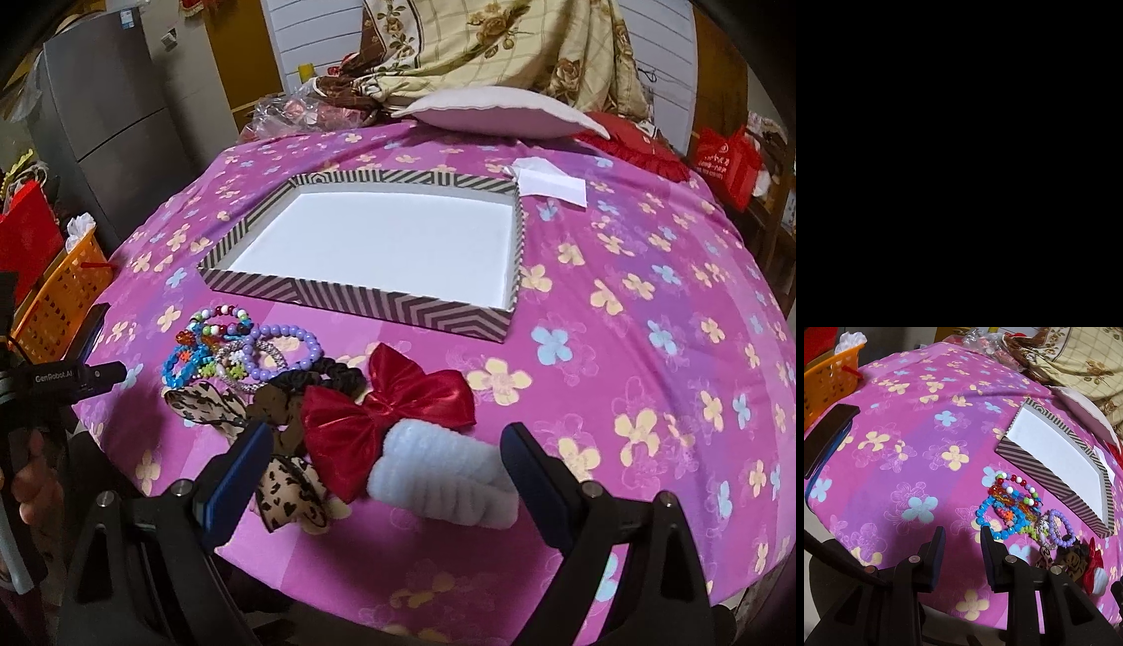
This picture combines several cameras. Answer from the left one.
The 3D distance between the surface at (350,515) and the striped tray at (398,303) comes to 15.4 cm.
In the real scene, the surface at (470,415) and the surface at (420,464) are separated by 5.1 cm, point to point.
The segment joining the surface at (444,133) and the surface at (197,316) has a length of 60.3 cm.
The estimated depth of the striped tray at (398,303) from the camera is 22.9 cm.
